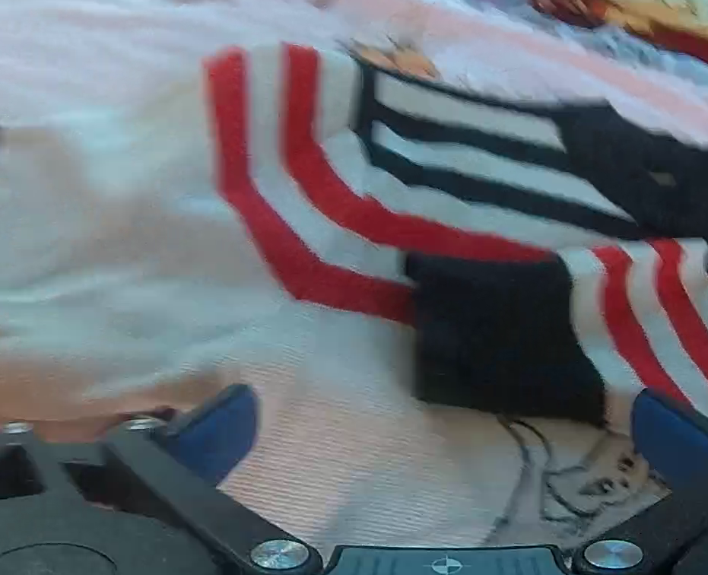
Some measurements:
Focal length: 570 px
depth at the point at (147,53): 304mm
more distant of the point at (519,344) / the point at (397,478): The point at (519,344)
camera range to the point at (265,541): 69mm
